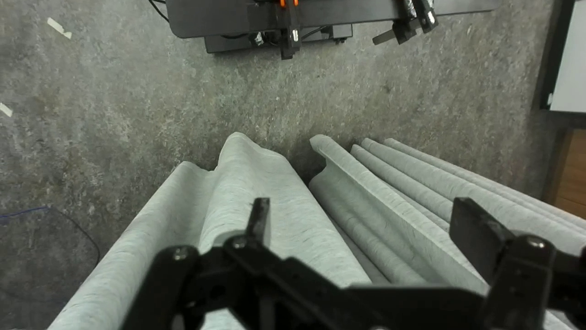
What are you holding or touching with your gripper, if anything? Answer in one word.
Curtain

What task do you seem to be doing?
Handling or moving curtains

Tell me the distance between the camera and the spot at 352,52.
I'd say 1.60 m.

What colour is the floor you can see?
Mottled grey-brown

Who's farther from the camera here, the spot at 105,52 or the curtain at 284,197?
The spot at 105,52.

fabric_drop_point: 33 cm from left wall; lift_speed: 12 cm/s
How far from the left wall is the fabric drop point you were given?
The fabric drop point is 33 cm from the left wall.

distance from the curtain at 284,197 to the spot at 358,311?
They're about 0.86 m apart.

